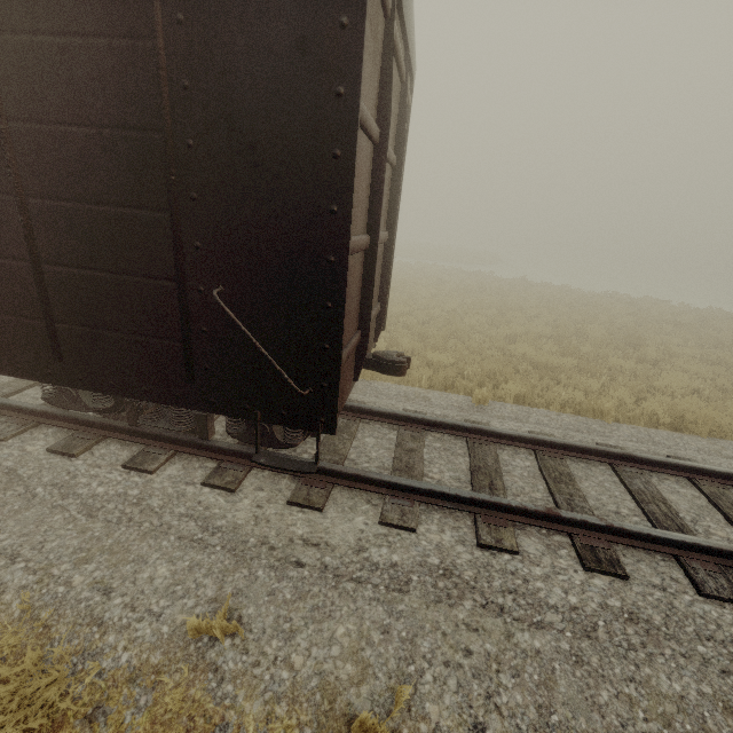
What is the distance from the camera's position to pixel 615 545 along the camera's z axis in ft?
12.5

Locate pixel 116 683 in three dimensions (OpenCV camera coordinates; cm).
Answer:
(-178, 225, 260)

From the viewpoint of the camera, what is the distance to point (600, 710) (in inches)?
102

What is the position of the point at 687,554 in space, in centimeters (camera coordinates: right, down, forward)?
(322, 189, 368)

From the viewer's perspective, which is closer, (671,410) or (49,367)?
(49,367)

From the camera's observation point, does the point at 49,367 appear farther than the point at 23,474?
No

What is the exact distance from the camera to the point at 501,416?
6.52 metres

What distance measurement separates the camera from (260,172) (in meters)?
2.51

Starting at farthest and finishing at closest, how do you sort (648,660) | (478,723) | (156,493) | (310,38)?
(156,493)
(648,660)
(478,723)
(310,38)

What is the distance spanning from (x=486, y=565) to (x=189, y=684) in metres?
2.55

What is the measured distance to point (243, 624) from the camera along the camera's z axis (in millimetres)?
2895

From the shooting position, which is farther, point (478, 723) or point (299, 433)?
point (299, 433)

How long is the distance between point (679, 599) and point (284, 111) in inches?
200

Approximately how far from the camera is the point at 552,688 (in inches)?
106

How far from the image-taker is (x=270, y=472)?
14.3 ft

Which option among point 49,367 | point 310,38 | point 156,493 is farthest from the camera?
point 156,493

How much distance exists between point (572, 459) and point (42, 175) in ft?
21.3

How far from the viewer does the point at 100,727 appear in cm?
247

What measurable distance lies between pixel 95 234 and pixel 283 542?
10.2 feet

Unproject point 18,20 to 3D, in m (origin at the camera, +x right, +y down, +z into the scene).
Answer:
(-2.31, -2.30, 2.44)
